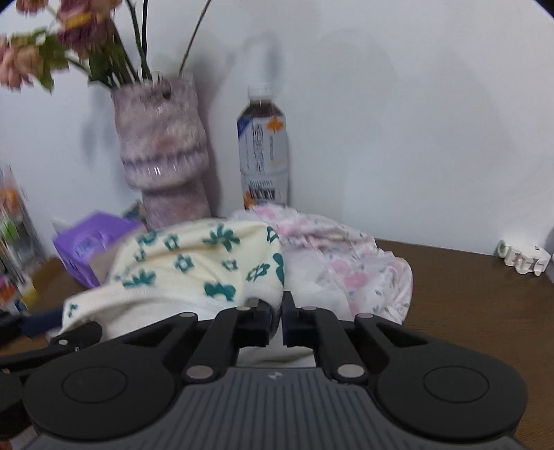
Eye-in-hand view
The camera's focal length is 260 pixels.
I'd like the distance from the camera to the brown wooden table at <485, 297>. Measure in millimetres. About 225 mm.
I'd like the distance from the camera to point <350, 154>. Measure in millimetres. About 327 mm.
I'd like the distance from the camera to point <246, 430>. Measure in millimetres. About 38 mm.
I'd like the distance from the camera to point <455, 394>. Measure in millimetres. About 40 mm.
I'd like the distance from the camera to the plastic bottle at <262, 148>. Measure in millimetres. About 287 mm.
I'd like the distance from the camera to point <376, 342>. Measure in millimetres. About 68 mm.
Nearer to camera: point <210, 34>, or point <102, 256>? Point <102, 256>.
depth from camera for point <436, 87>
Measure in millimetres. About 238 mm.
